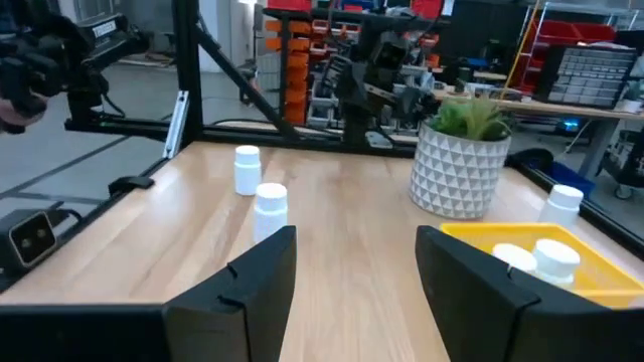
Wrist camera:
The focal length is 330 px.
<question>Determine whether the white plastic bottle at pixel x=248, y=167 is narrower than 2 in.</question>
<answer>yes</answer>
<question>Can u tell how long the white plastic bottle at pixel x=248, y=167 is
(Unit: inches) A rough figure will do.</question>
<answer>3 in</answer>
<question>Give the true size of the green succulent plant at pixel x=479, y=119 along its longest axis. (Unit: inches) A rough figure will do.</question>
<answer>4 in</answer>
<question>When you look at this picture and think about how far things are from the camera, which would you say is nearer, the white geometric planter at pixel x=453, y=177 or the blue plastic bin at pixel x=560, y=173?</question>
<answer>the white geometric planter</answer>
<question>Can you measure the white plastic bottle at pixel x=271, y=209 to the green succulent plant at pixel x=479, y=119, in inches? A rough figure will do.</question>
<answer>12 in</answer>
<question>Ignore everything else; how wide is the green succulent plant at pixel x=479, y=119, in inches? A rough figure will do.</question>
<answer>2 in</answer>
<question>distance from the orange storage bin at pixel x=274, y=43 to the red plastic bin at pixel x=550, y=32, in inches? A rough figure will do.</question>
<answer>144 in</answer>
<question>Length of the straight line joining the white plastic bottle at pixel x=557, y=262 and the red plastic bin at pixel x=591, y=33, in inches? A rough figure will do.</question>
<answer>195 in</answer>
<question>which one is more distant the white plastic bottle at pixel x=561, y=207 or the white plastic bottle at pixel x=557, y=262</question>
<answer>the white plastic bottle at pixel x=561, y=207</answer>
